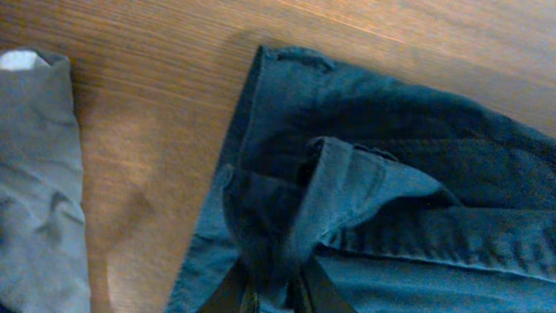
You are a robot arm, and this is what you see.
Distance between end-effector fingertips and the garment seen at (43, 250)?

0.146 metres

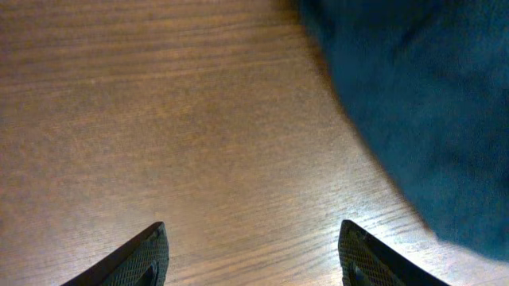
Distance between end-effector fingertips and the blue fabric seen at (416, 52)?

0.170 metres

